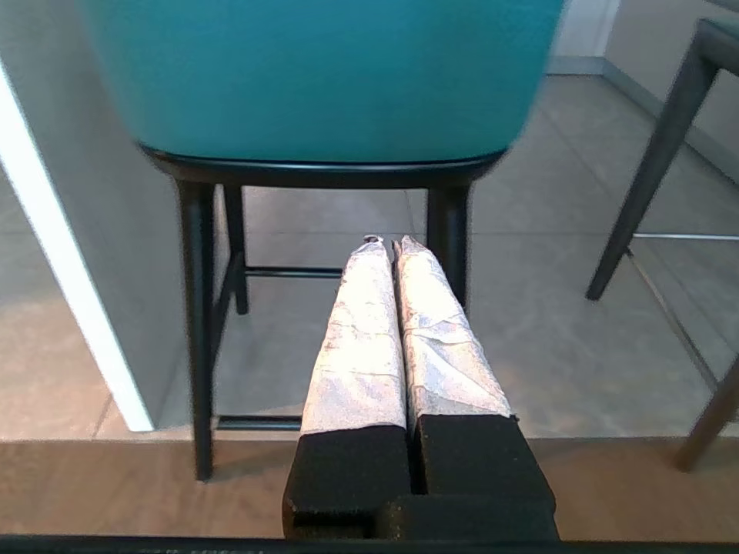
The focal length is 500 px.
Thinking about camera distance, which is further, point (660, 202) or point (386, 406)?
point (660, 202)

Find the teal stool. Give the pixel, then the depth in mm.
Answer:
[322, 77], 358 mm

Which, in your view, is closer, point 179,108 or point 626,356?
point 179,108

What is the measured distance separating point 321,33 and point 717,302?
1.16 m

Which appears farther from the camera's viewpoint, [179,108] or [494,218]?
[494,218]

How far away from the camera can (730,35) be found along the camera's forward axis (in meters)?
0.73

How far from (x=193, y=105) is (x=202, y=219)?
16.4cm

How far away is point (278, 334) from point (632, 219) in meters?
0.72

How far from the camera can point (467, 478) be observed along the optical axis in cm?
7.1

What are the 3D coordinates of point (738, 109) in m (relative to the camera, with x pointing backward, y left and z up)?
(-1.479, -1.057, 0.480)

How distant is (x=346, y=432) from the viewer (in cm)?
7.7

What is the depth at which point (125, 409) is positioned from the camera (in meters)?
0.77

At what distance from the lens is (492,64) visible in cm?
36.4

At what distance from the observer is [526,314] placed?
1.08 m

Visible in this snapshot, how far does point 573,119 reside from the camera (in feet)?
6.20

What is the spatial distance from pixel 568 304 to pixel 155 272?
84.4 cm

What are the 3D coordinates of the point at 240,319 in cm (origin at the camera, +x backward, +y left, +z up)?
(-102.8, 26.8, -8.9)

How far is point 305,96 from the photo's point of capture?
369mm
